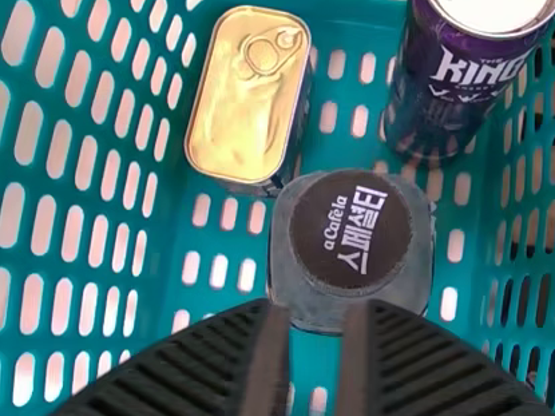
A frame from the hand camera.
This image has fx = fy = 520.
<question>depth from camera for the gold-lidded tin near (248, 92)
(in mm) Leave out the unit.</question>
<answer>285</answer>
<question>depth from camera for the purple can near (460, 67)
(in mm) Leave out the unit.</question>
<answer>202</answer>
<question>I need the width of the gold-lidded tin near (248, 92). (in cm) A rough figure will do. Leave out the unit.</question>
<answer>6</answer>
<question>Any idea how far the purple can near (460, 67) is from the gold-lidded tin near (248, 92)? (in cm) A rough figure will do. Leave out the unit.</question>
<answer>13</answer>
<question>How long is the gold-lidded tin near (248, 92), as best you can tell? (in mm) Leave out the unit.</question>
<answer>102</answer>
